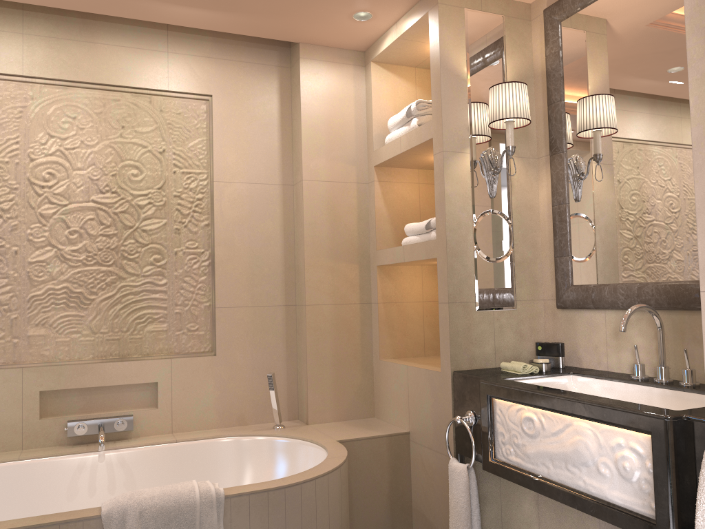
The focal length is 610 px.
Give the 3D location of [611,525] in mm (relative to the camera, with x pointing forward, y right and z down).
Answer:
(2282, 969, 976)

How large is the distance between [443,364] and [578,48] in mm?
1422

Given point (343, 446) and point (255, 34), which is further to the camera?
point (255, 34)

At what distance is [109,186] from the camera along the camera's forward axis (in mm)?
2928

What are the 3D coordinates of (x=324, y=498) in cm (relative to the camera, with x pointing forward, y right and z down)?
(221, -10, 85)

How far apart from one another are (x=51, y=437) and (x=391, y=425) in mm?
1564

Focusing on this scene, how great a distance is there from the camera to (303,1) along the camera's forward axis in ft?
8.96

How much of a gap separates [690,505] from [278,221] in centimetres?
226

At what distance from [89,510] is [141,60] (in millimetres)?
2092

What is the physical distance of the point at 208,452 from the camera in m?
2.84

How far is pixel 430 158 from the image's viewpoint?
306 centimetres

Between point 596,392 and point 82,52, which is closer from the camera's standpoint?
point 596,392

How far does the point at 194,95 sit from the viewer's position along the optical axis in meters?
3.10

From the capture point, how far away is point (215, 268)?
3.08 metres

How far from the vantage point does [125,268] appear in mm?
2935

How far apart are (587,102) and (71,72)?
2.32 meters

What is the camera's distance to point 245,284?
10.3ft

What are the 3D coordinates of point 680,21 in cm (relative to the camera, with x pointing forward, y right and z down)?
(208, 112, -82)

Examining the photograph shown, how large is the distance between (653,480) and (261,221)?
218 centimetres

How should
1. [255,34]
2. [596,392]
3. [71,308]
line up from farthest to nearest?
[255,34] → [71,308] → [596,392]

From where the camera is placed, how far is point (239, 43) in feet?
10.5

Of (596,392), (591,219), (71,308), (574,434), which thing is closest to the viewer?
(574,434)
